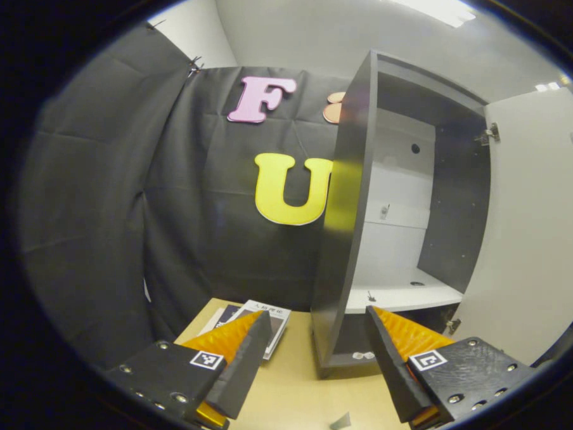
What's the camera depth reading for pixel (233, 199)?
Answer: It's roughly 840 mm from the lens.
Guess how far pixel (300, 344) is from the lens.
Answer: Its depth is about 604 mm.
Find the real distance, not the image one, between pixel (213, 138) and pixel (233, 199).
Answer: approx 347 mm
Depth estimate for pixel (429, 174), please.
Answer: It's 602 mm away.
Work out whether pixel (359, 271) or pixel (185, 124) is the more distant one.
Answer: That would be pixel (185, 124).
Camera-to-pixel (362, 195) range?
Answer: Depth: 314 mm.
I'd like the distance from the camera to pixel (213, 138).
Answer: Depth: 841 mm.
